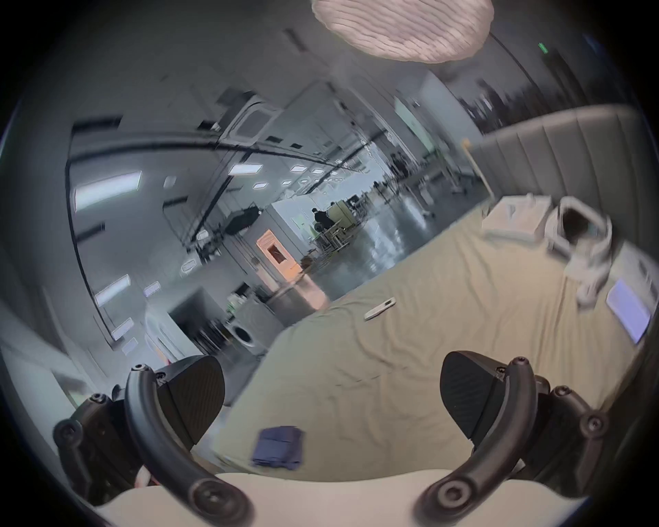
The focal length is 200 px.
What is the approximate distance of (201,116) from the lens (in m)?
3.295

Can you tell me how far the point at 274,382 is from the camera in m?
0.952

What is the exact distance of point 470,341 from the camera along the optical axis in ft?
1.345

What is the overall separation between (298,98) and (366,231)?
5118 millimetres

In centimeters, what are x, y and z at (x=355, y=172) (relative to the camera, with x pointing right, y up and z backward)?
(95.9, 342.3, -677.1)

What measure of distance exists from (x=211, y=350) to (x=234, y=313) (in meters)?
4.465

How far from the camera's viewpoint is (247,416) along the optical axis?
2.554 feet

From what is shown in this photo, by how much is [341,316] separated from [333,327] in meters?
0.086

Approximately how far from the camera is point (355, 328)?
0.895m

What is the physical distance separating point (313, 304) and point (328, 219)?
13.422 feet

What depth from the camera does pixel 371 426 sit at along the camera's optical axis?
0.393 metres

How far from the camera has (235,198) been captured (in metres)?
7.394

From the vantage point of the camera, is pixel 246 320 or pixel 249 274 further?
pixel 249 274

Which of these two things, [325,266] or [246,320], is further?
[325,266]

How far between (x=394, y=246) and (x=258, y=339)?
2.618 metres

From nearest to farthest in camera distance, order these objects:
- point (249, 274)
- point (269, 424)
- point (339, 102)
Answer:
point (269, 424), point (339, 102), point (249, 274)

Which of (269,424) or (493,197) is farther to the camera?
(493,197)

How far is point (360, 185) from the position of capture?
6.831 m

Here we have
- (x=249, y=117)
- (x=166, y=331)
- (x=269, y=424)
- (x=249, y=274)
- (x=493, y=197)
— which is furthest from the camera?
(x=249, y=274)

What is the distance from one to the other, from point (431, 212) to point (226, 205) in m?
7.439

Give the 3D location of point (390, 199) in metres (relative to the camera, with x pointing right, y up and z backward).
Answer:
(2.085, 2.202, -6.292)

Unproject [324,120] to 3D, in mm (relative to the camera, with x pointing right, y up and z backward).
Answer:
(-175, 5533, -6224)

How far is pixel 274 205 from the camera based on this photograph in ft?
24.354
